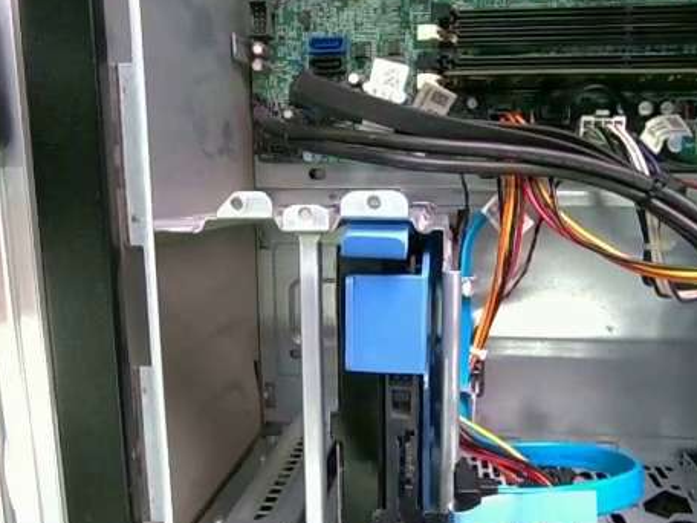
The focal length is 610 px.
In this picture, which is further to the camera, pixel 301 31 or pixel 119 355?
pixel 301 31

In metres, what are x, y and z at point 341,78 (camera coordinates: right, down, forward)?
(-0.003, -0.086, 0.288)

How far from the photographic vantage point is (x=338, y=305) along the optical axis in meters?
0.165

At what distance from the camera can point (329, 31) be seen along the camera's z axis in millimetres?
287

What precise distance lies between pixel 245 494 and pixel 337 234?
0.130m

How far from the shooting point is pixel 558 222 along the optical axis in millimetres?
221

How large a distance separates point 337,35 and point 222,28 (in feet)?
0.168

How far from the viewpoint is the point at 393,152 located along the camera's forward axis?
22.0 centimetres

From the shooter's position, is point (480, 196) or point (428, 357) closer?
point (428, 357)

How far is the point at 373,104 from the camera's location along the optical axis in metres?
0.220

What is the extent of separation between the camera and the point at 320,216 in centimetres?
15.6

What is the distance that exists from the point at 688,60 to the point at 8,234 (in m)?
0.359

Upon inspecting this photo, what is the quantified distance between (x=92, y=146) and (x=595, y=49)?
217 mm

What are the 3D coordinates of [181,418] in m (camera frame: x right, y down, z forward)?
(-0.061, 0.058, 0.222)

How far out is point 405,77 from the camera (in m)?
0.218

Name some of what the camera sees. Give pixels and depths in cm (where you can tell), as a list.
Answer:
- disk (401, 415): 16.5 cm
- light-blue data cable (560, 499)

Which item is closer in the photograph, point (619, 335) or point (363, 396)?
point (363, 396)

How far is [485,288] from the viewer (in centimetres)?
30.6
